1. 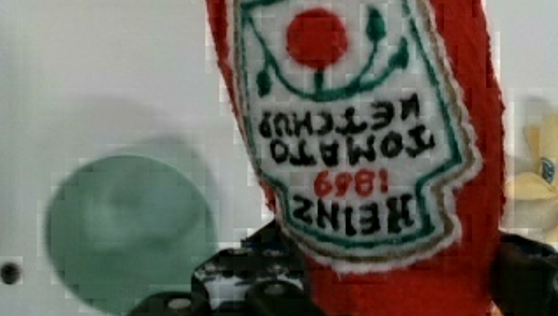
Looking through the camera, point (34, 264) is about 42.4 cm away.
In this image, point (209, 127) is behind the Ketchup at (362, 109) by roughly 30.6 cm.
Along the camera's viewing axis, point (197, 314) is 10.1 cm out.
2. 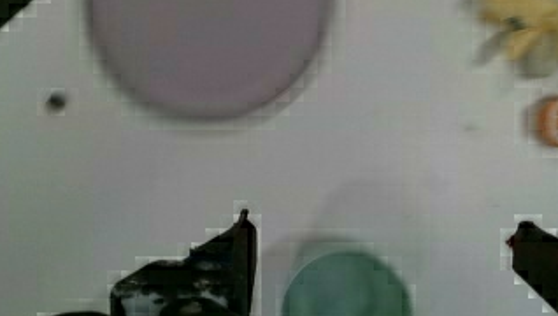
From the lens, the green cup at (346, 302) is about 51.3 cm away.
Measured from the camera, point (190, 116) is 49.2 cm away.
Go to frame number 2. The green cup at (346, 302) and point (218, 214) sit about 14.6 cm from each other.
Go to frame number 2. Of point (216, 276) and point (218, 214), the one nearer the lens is point (216, 276).
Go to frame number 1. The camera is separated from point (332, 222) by 13.1 cm.
